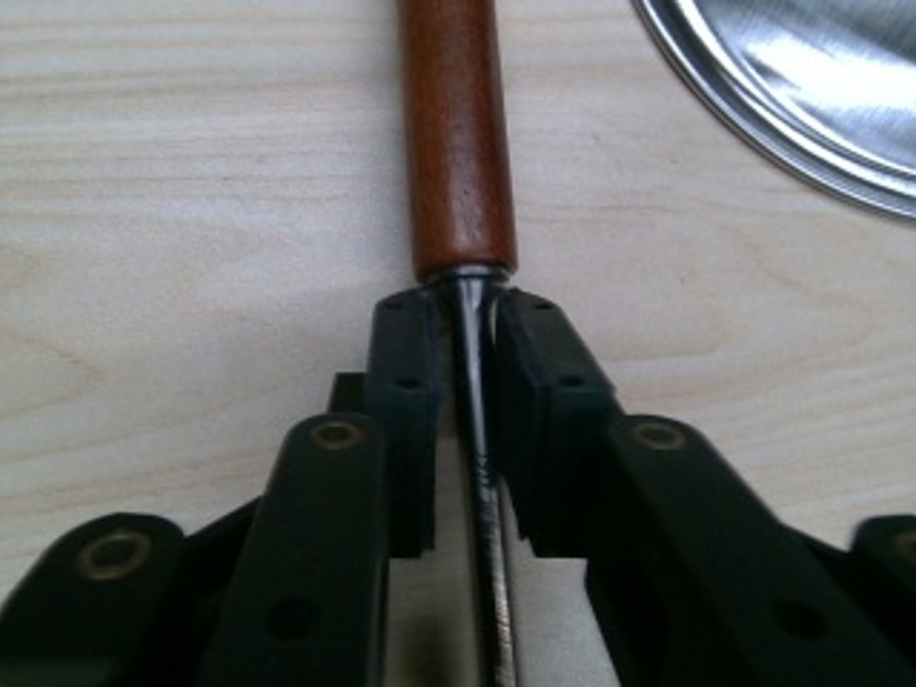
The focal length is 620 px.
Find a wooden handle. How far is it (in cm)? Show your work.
Position in the image: (459, 207)
Endpoints: (408, 140), (505, 132)
Apparent size = √((505 - 408)² + (140 - 132)²) = 97 px
Physical size ≈ 1.5 cm
Depth = focal length × physical size / apparent size = 620 × 1.5 / 97 = 9.6 cm
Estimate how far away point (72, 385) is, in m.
0.109
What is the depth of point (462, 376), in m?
0.096
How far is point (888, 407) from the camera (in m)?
0.120
